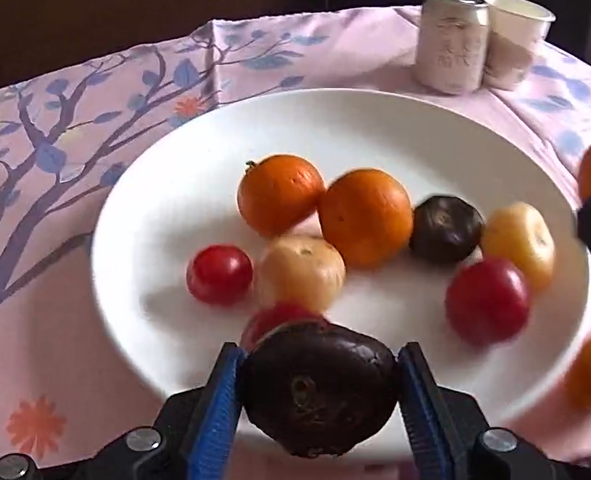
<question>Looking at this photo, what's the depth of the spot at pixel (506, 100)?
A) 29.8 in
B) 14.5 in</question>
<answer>B</answer>
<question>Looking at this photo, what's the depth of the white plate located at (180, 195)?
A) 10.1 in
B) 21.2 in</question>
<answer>A</answer>
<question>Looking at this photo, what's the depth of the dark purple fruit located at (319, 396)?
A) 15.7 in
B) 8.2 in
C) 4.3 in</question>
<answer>C</answer>
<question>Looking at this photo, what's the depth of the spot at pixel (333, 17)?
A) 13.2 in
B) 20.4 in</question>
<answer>B</answer>
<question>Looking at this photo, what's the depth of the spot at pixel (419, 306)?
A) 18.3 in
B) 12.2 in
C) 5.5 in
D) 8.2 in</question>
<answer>D</answer>
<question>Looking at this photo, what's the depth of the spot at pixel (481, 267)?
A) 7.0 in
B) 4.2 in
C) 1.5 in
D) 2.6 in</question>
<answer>A</answer>
